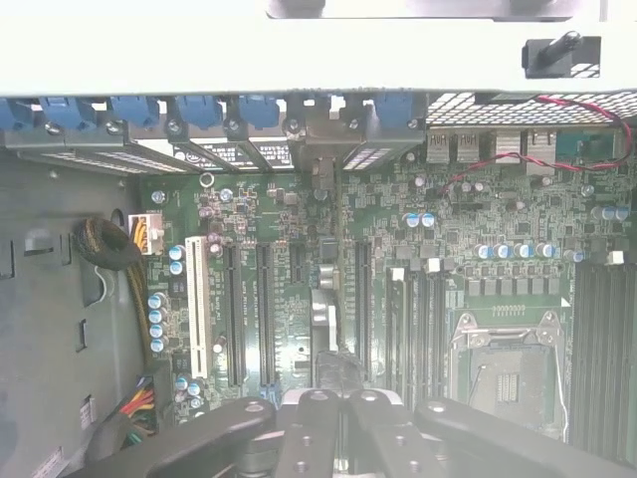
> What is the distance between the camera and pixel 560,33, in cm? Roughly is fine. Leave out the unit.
9
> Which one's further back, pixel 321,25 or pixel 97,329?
pixel 97,329
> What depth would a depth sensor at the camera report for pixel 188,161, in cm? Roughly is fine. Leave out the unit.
19
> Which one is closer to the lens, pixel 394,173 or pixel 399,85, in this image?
pixel 399,85
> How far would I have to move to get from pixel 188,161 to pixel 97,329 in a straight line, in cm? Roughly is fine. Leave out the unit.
10
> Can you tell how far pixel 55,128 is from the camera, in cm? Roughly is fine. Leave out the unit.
13
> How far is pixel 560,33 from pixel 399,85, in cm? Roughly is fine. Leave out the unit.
4
